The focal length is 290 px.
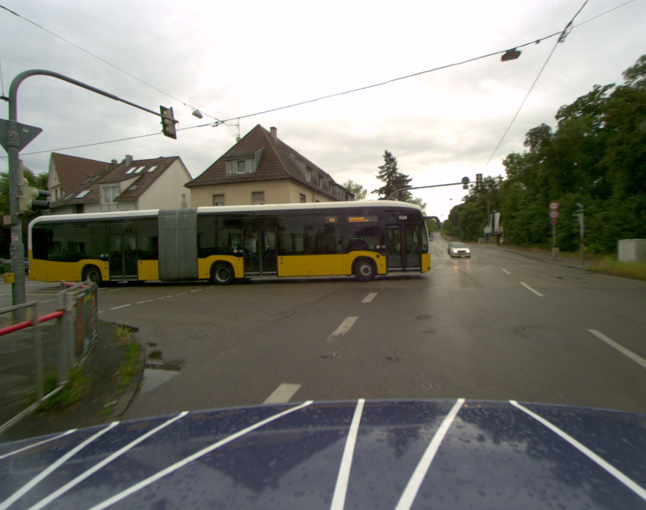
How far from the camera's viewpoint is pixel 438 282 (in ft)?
34.4

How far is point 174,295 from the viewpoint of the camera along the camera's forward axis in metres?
10.4

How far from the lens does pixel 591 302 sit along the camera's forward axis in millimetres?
6142

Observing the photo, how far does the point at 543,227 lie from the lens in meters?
30.4

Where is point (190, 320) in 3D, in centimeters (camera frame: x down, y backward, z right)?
(155, -758, -309)

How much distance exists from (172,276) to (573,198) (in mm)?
33065

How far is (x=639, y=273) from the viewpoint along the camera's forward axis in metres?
9.38

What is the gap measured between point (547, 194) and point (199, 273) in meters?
42.7

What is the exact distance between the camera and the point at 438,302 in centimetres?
701

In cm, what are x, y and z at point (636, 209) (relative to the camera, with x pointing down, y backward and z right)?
(-331, -1861, 2290)

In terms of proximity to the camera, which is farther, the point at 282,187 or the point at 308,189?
the point at 308,189

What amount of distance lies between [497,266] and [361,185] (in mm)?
44982

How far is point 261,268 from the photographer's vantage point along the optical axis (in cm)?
1263

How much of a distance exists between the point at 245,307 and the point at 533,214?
3962 centimetres

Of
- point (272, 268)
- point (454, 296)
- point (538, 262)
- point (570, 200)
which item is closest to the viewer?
point (454, 296)

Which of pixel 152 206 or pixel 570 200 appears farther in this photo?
pixel 152 206

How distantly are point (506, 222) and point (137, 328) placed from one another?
54591mm

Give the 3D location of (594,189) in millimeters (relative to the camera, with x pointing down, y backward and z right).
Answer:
(-8414, -33585, 35045)

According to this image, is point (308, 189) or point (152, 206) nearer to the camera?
point (308, 189)

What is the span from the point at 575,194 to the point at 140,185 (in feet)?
139

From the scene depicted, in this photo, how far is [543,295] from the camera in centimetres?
719

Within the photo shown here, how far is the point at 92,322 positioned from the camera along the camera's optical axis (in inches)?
304

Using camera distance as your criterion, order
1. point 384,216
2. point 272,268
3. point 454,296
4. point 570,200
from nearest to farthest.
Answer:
point 454,296, point 384,216, point 272,268, point 570,200
